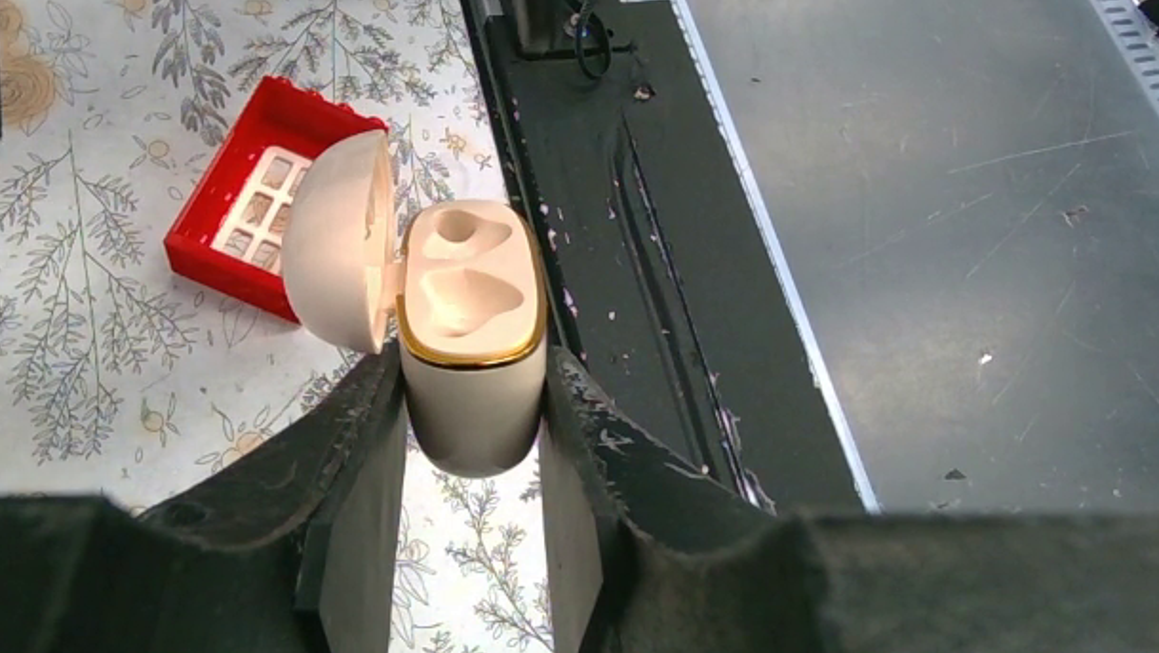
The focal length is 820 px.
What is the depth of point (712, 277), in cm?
42.5
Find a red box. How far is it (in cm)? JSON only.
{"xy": [292, 120], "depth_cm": 39.9}
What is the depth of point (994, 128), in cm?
51.7
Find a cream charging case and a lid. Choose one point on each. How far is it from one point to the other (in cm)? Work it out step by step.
Cream charging case: at (459, 292), depth ≈ 12.7 cm
Lid: at (341, 273), depth ≈ 11.7 cm
Difference across the image ≈ 1.7 cm
Depth difference = 12.7 − 11.7 = 1.0 cm
Total distance = √(difference across the image² + depth difference²) = √(1.7² + 1.0²) = 2.0 cm
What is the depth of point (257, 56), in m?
0.425
